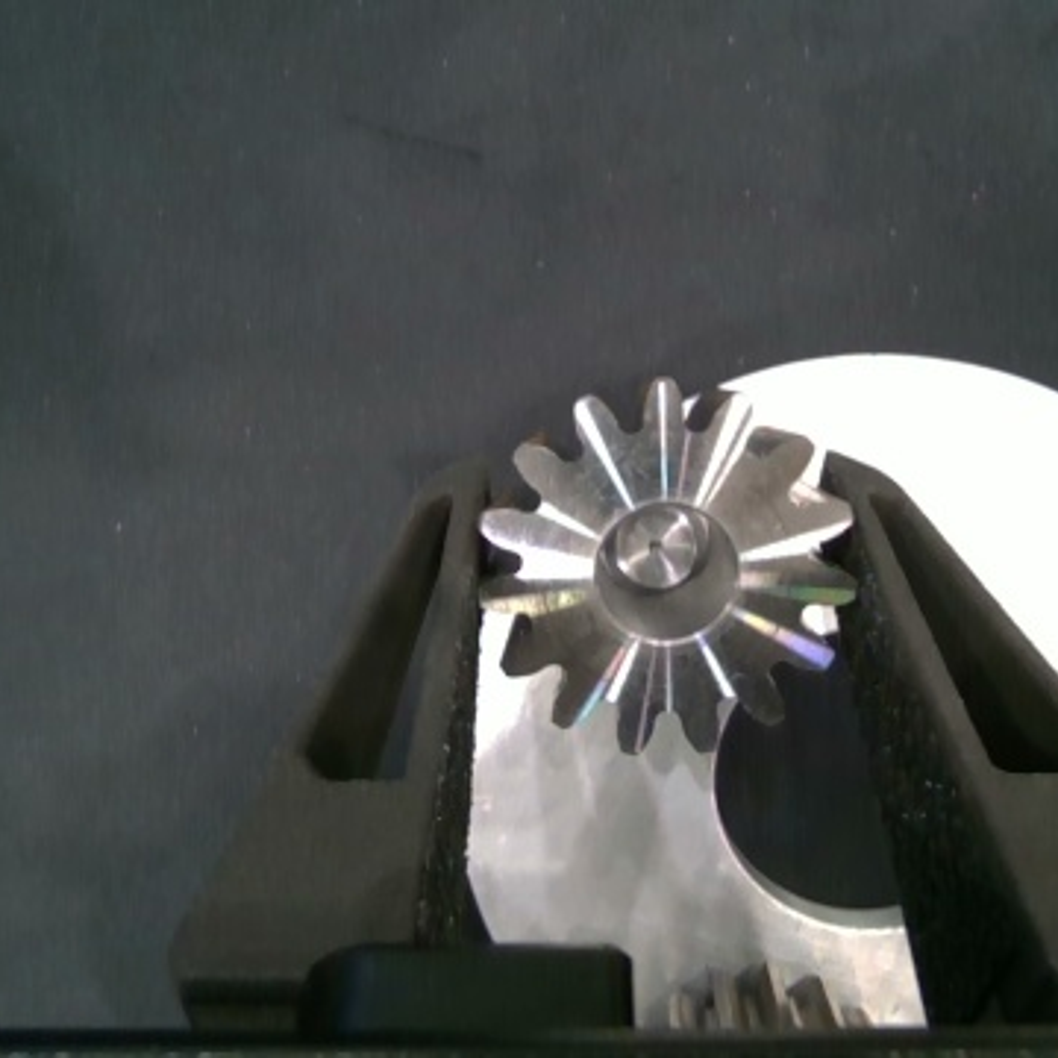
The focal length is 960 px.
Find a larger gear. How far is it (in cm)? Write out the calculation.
Pixel: (677, 592)
Endpoints: (668, 380), (668, 709)
Span in pixels = 709 - 380 = 329 px
True span ≈ 3.7 cm
Depth = focal length × true span / span in pixels = 960 × 3.7 / 329 = 10.8 cm
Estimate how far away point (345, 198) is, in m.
0.166
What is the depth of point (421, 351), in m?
0.166
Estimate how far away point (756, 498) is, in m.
0.106
